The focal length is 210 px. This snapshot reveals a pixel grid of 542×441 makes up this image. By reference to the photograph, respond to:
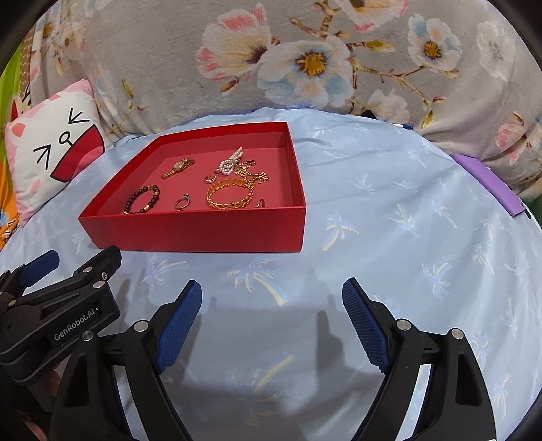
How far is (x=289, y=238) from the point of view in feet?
0.562

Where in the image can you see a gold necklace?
[254,176]

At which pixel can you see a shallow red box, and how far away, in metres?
(203, 234), 0.168 metres

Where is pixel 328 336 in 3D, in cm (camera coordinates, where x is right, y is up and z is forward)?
(3.8, -7.4, 12.6)

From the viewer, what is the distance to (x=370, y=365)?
0.347ft

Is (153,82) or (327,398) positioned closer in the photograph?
(327,398)

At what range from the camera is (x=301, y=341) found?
0.410 feet

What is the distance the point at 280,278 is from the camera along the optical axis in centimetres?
16.5

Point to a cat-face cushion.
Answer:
(51, 149)

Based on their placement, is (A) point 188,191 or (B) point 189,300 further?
(A) point 188,191

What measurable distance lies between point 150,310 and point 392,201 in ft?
0.943

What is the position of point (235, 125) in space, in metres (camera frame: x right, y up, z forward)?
(-0.062, 0.174, 0.323)

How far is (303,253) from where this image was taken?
0.601 feet

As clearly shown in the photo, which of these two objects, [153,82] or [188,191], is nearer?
[188,191]

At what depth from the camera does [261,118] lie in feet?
1.294

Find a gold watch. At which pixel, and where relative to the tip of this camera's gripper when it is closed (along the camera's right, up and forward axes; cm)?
(178, 169), offset (-15.0, 13.0, 17.2)

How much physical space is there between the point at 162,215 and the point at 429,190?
347 mm

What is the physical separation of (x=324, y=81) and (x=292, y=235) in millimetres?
419

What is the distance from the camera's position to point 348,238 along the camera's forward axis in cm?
19.4

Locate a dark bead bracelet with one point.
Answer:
(141, 198)

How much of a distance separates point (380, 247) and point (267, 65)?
0.437 m

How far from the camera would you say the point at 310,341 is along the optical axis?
12.5 cm

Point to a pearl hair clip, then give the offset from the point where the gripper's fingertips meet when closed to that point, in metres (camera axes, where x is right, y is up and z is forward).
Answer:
(231,162), offset (-0.061, 0.134, 0.167)
